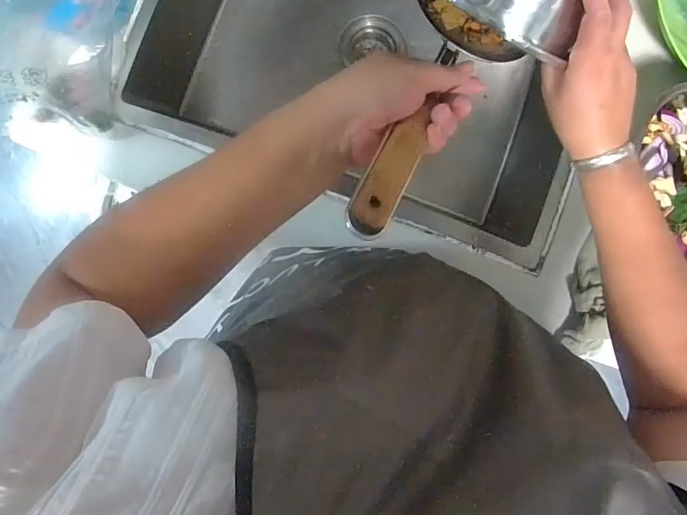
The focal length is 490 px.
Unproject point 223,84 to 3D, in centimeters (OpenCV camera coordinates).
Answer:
(-20.0, -29.3, 76.9)

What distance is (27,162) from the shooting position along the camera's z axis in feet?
4.687

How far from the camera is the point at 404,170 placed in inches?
12.00

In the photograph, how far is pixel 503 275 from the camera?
57.6 centimetres

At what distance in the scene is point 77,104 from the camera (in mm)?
488

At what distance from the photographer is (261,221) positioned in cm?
32.4

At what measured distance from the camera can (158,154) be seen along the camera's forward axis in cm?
56.9

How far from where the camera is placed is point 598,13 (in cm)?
27.9

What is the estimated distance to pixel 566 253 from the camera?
0.588 meters

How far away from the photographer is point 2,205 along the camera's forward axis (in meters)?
1.453

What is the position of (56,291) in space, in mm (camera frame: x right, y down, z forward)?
(-196, 26, 293)

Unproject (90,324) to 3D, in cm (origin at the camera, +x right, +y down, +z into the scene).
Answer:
(-13.0, 3.7, 22.8)
